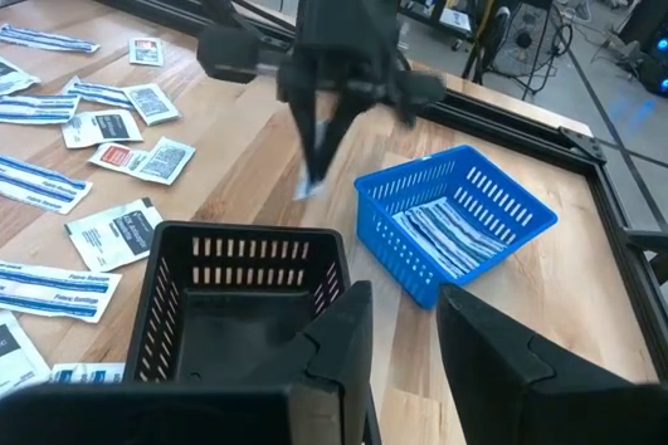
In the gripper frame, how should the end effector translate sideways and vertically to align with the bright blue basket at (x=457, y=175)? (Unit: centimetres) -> Right 7.9 cm / down 4.0 cm.
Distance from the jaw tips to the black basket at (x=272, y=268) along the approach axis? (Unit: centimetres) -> 15.5 cm.
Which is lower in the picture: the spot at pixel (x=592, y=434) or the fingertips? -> The spot at pixel (x=592, y=434).
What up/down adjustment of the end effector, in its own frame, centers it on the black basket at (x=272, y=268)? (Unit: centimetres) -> Down 6.8 cm.
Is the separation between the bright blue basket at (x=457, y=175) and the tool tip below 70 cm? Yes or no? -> Yes.
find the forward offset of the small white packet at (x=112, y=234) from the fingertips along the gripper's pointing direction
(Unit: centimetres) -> 17.2 cm.
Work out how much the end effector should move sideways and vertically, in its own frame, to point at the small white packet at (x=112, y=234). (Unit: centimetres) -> Left 19.2 cm / down 5.0 cm.
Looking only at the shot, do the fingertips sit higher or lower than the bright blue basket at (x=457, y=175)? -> Lower.
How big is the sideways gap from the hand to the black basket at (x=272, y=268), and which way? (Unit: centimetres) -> Left 7.6 cm.
